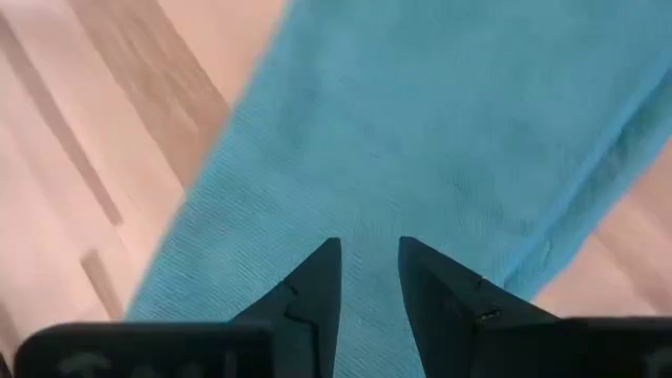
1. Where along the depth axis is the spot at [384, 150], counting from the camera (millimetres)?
About 145 mm
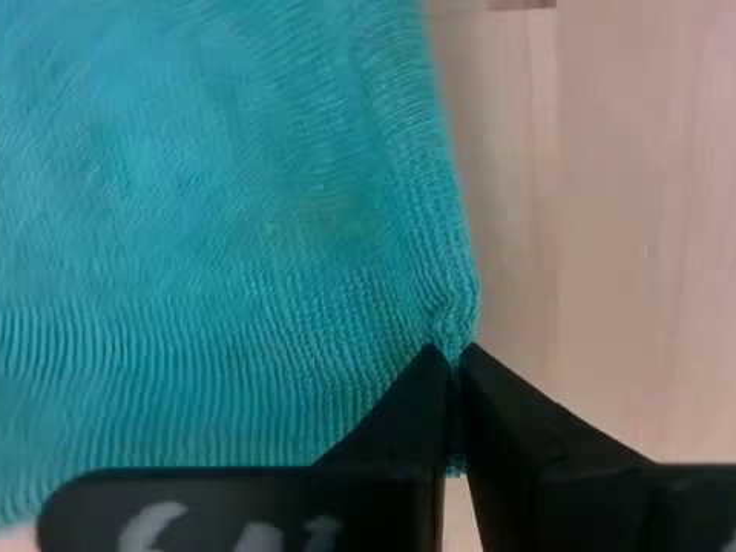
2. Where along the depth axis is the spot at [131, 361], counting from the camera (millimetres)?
About 122 mm
